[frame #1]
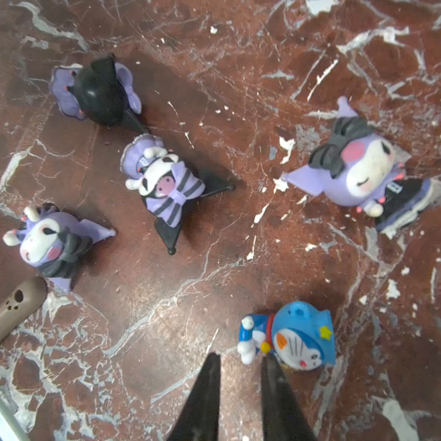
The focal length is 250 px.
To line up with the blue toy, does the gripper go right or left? Right
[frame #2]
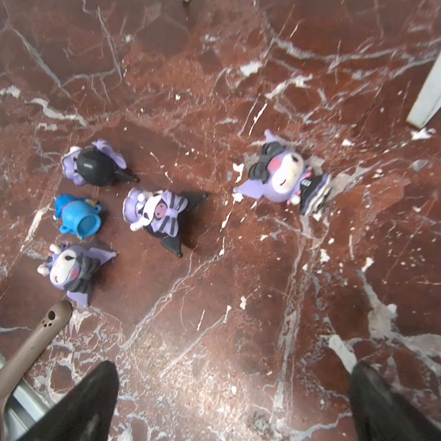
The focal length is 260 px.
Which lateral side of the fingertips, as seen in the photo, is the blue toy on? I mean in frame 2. Left
